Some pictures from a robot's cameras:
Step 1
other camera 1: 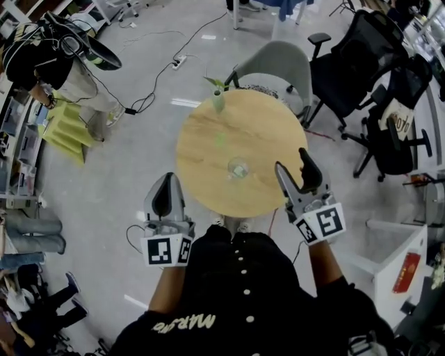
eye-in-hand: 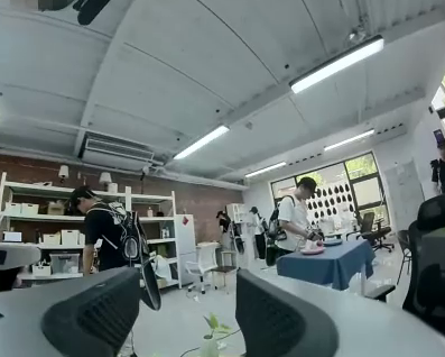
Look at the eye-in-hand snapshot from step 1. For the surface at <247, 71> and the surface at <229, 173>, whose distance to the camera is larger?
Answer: surface at <229, 173>
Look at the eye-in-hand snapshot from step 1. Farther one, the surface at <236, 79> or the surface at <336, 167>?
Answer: surface at <336, 167>
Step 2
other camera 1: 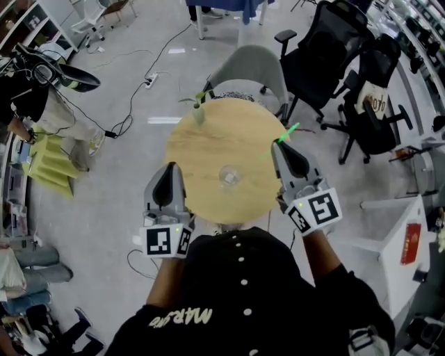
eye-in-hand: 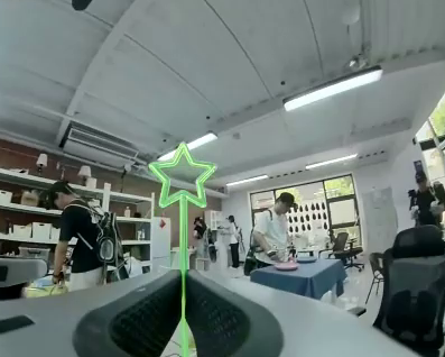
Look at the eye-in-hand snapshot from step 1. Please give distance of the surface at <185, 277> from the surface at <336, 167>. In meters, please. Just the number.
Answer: 5.57
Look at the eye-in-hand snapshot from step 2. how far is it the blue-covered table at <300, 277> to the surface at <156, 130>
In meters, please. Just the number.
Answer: 2.98
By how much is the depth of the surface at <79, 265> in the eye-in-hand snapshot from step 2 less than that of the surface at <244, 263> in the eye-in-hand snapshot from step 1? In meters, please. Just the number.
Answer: 3.85
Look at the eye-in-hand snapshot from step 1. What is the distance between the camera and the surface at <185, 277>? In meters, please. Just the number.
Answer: 3.25
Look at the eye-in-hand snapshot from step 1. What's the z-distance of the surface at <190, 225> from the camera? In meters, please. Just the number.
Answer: 3.76
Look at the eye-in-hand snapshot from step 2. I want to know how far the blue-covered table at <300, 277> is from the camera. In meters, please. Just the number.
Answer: 1.31
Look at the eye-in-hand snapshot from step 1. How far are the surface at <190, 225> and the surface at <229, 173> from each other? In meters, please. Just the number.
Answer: 2.24
